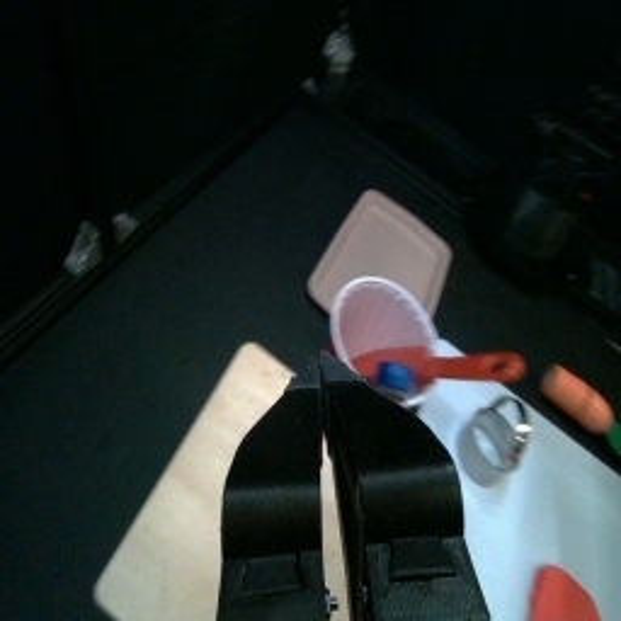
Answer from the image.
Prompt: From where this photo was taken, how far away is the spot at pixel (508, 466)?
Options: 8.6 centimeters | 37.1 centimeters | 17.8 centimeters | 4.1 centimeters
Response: 37.1 centimeters

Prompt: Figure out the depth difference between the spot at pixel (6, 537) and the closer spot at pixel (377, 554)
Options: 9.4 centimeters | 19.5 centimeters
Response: 19.5 centimeters

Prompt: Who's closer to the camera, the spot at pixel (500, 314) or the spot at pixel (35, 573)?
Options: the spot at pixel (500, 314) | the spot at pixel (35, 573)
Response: the spot at pixel (35, 573)

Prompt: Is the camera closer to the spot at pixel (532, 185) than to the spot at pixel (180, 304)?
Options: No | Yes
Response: No

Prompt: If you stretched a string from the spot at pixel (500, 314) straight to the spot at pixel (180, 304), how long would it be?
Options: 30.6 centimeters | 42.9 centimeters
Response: 42.9 centimeters

